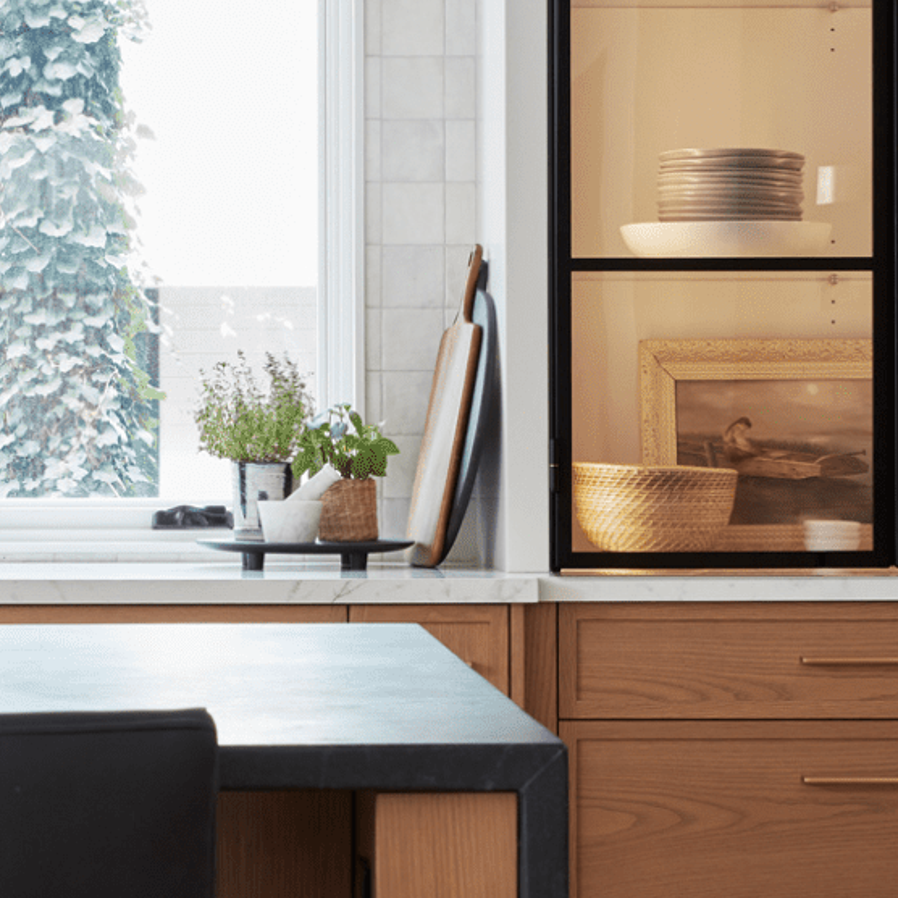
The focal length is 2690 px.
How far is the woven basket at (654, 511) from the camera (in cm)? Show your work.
Edge pixels: (572, 505), (733, 507)
Actual span ≈ 23.3 cm
Apparent span = √((733 − 572)² + (507 − 505)²) = 161 px
Depth = focal length × actual span / apparent span = 2690 × 23.3 / 161 = 389.3 cm
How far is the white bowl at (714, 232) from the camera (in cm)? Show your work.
Edge pixels: (620, 244), (836, 232)
Actual span ≈ 31.4 cm
Apparent span = √((836 − 620)² + (244 − 232)²) = 216 px
Depth = focal length × actual span / apparent span = 2690 × 31.4 / 216 = 391.0 cm
